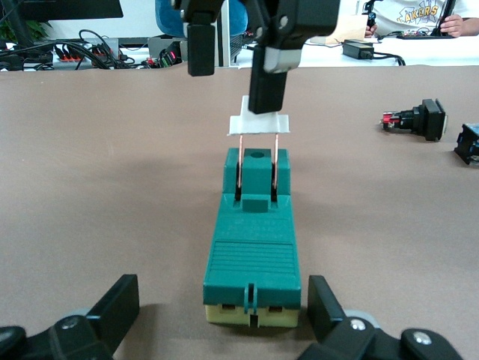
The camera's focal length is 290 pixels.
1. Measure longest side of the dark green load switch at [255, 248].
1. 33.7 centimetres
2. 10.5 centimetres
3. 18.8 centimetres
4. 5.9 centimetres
2.
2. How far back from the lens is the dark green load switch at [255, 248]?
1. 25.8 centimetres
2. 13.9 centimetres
2.
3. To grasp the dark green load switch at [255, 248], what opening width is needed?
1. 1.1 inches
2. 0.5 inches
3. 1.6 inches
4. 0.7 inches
3.
